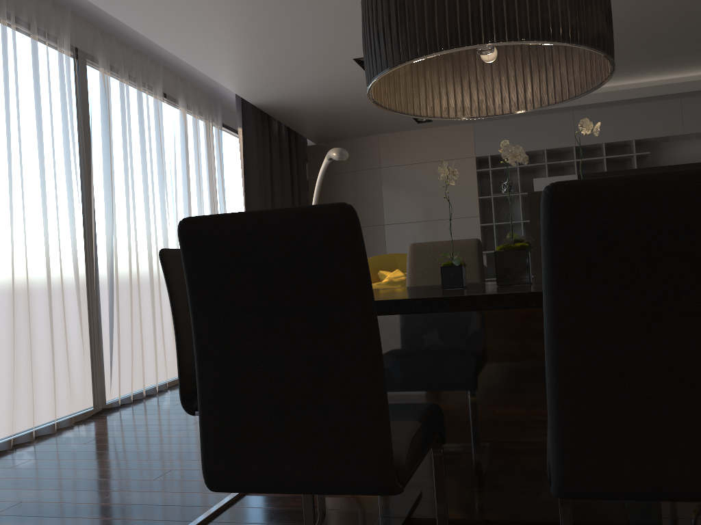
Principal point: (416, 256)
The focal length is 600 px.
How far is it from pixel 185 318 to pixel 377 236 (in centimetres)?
529

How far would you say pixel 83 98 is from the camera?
408 cm

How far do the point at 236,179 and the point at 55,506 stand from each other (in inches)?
184

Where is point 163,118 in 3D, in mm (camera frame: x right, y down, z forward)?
(-2129, -1161, 5062)

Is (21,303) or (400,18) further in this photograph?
(21,303)

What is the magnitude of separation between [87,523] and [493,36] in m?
2.15

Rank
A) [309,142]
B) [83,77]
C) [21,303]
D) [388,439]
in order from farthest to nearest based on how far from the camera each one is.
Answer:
[309,142]
[83,77]
[21,303]
[388,439]

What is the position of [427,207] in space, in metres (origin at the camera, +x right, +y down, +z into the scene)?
(0.13, -0.58, 7.17)

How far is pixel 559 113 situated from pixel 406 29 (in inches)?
216

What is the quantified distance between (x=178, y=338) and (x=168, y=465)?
1090 millimetres

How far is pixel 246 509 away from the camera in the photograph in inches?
86.3

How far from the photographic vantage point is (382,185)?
729 cm

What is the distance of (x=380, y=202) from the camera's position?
7.30 metres

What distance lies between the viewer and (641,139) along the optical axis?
6.64 meters

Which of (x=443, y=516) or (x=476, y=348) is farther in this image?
(x=476, y=348)

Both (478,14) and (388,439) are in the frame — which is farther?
(478,14)

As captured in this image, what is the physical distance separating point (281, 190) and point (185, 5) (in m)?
3.09

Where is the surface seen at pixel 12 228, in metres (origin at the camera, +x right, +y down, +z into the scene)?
(-2.24, -0.15, 3.34)

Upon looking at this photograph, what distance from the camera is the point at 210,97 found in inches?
234

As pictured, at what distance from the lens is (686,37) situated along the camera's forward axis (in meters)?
5.25

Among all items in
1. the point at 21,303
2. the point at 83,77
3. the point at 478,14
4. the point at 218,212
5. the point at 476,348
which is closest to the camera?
the point at 478,14

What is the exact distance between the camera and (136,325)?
449 cm

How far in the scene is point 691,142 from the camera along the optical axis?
22.5 ft
